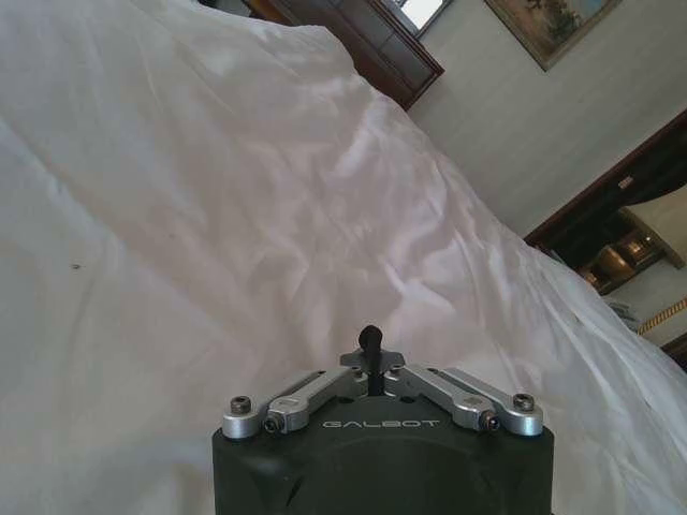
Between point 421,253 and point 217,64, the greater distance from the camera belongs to point 421,253.
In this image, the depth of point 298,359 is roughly 21.1 centimetres.
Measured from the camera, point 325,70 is 83.4 centimetres away.
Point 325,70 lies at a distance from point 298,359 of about 75.7 centimetres.
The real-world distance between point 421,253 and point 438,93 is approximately 306.2 centimetres.
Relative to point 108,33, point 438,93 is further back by 296.9 centimetres.
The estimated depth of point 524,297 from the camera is 67.9 centimetres.
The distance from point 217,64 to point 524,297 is 55.7 centimetres.
